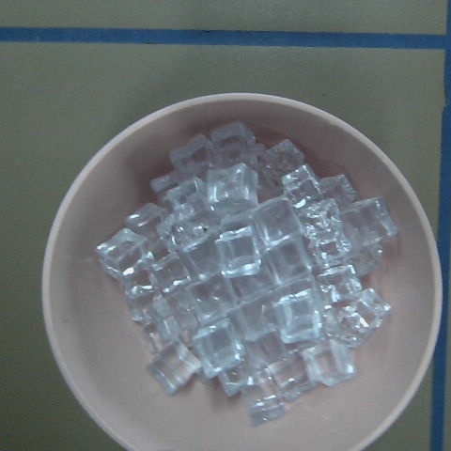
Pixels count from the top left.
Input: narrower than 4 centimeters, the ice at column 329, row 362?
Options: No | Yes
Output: Yes
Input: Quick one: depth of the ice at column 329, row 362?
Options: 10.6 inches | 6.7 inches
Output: 10.6 inches
